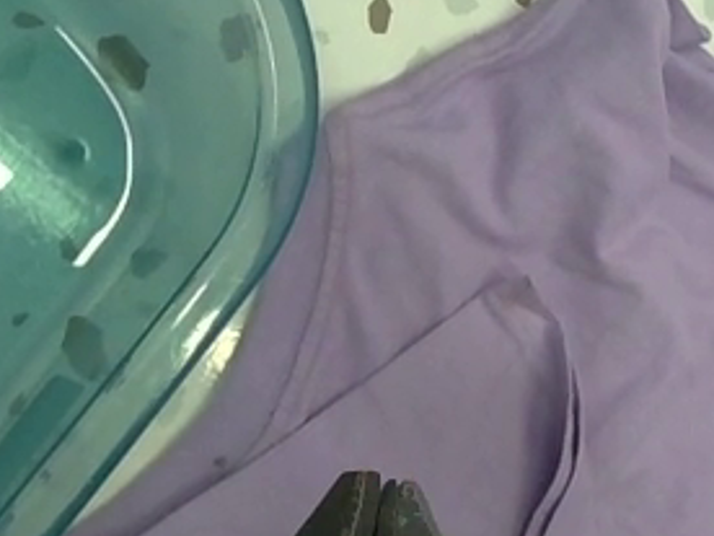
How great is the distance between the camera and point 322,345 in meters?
0.337

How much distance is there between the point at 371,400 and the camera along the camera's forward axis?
33.9 cm

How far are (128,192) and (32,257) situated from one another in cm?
3.5

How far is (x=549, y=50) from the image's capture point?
0.359 meters

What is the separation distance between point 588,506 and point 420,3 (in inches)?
7.54

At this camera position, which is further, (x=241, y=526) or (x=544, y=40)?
(x=544, y=40)

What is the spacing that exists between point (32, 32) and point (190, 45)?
0.157ft

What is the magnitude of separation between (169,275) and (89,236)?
27 mm

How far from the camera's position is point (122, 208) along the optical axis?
0.325 meters

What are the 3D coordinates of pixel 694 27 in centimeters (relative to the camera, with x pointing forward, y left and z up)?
(37.5, -12.7, 9.0)

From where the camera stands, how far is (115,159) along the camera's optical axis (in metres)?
0.326

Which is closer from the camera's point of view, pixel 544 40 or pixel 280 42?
pixel 280 42

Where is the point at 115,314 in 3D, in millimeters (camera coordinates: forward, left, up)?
(321, 75, -15)

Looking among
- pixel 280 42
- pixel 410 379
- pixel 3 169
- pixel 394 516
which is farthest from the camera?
pixel 410 379

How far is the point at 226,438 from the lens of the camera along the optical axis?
1.065ft

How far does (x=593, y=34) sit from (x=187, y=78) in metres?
0.140

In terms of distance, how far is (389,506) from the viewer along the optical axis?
0.415ft

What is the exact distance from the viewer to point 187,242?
1.082 feet

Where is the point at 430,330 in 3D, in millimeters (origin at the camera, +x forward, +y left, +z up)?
(350, -26, -22)

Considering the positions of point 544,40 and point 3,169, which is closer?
point 3,169

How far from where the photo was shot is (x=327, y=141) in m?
0.339

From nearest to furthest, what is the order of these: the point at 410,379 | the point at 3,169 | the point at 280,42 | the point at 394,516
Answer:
the point at 394,516, the point at 280,42, the point at 3,169, the point at 410,379
